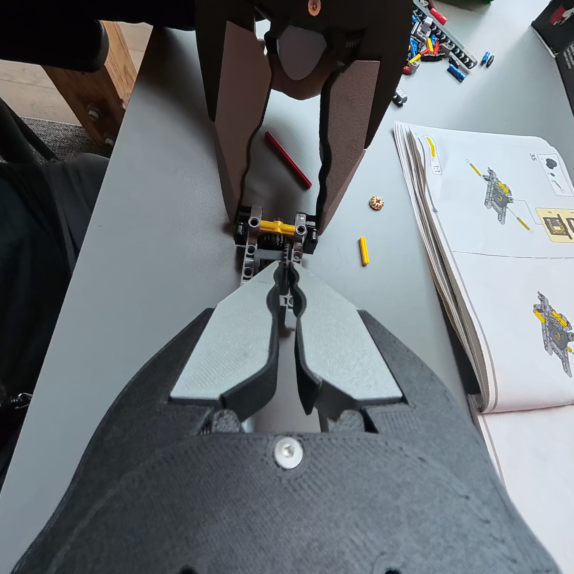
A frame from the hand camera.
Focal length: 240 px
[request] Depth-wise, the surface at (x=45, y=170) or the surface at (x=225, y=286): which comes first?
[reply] The surface at (x=225, y=286)
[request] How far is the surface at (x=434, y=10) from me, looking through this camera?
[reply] ~12.2 inches
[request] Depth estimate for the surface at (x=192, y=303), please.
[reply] ~6.4 inches
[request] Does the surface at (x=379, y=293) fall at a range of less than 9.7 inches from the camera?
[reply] Yes
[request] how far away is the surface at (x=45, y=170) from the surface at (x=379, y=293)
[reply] ~15.5 inches
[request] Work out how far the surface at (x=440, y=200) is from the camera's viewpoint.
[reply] ~8.6 inches
